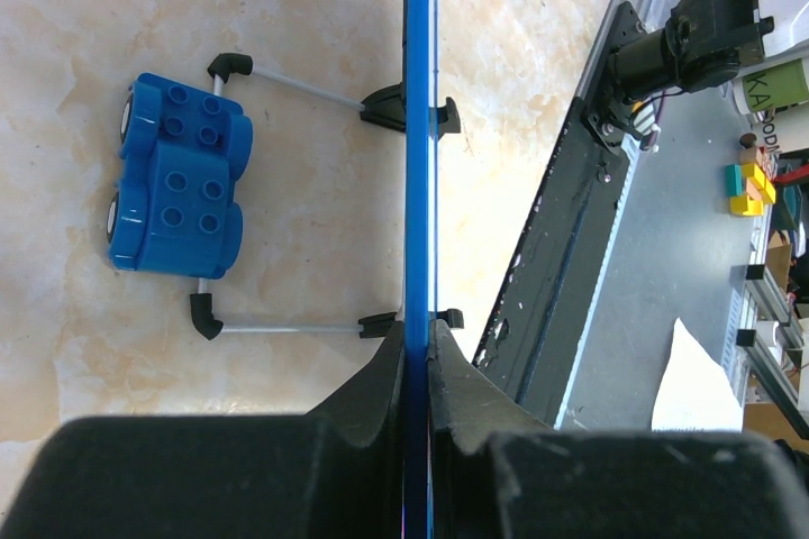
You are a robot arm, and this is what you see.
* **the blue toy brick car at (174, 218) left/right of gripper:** Left
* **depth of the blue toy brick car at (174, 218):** 21.7 centimetres
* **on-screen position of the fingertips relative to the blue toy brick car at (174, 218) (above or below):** Below
